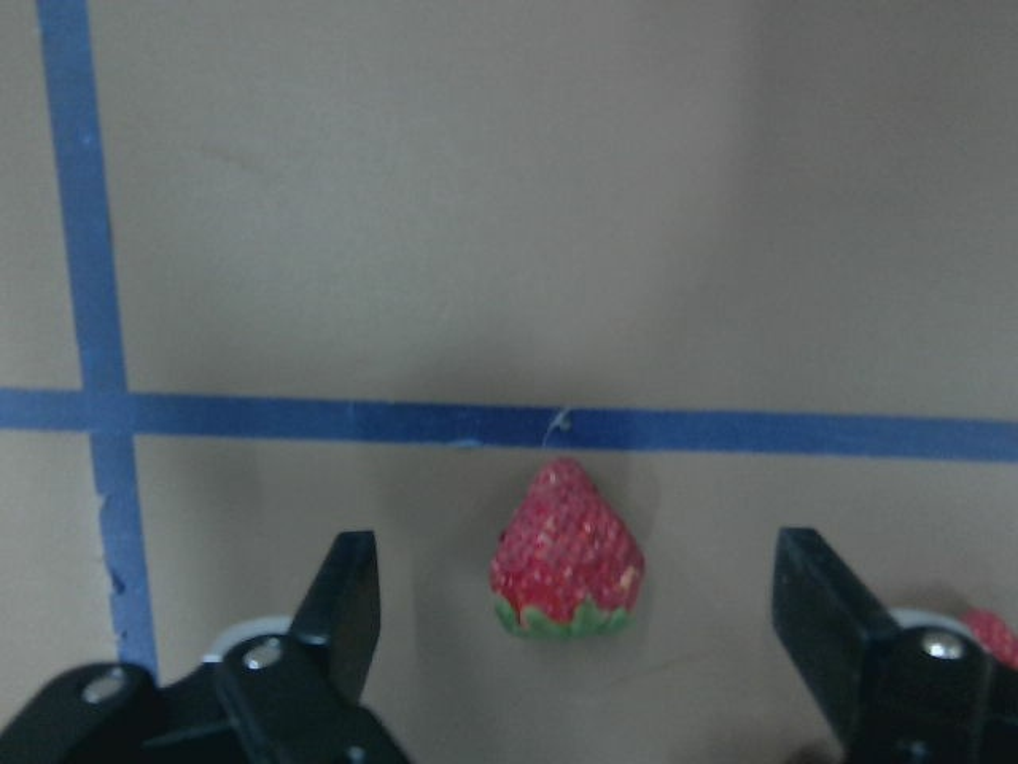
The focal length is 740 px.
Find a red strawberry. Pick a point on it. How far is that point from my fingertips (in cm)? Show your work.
Where the fingertips would meet: pixel (575, 560), depth ≈ 15.9 cm
Red strawberry: pixel (567, 565), depth ≈ 14.5 cm
Ahead = object depth - fingertip depth = 14.5 - 15.9 = -1.4 cm
Right of the fingertips ≈ -0.3 cm
Down from the fingertips ≈ -0.2 cm
Distance = √(ahead² + right² + down²) = √((-1.4)² + (-0.3)² + (-0.2)²) = 1.4 cm
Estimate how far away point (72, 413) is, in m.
0.163
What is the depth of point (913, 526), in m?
0.170
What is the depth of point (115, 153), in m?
0.147
